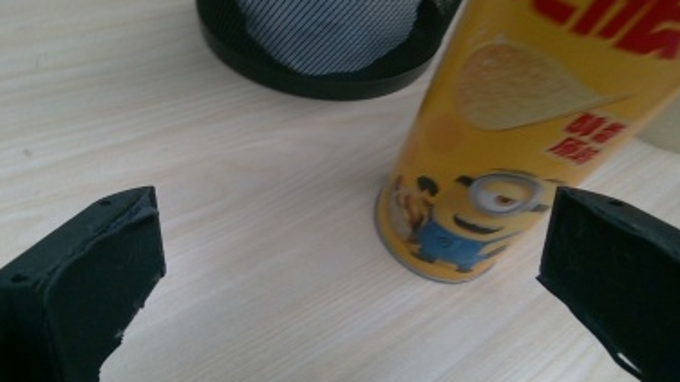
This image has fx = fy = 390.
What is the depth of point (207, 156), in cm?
22.2
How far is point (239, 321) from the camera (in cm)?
17.1
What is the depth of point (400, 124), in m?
0.26
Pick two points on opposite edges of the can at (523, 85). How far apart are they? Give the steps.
Real span ≈ 6.2 cm
Edges: (460, 19), (599, 164)
Apparent span = √((599 - 460)² + (164 - 19)²) = 201 px
